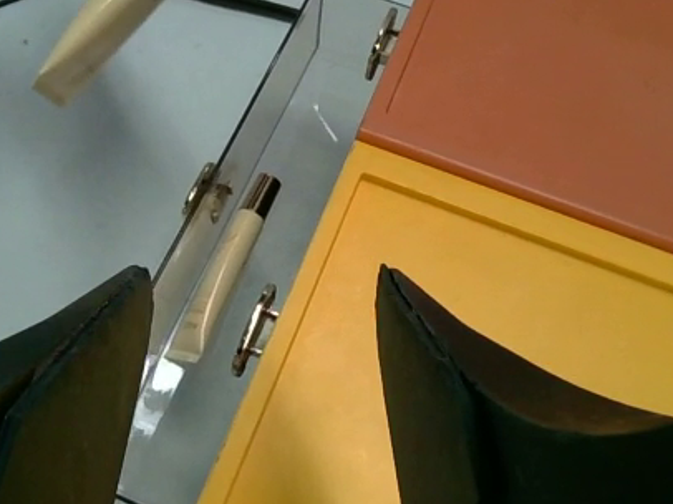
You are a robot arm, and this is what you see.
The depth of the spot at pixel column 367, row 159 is 26.3 centimetres.
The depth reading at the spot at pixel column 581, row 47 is 29.9 centimetres.
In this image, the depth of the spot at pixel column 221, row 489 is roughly 21.0 centimetres.
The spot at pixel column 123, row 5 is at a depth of 29.6 centimetres.
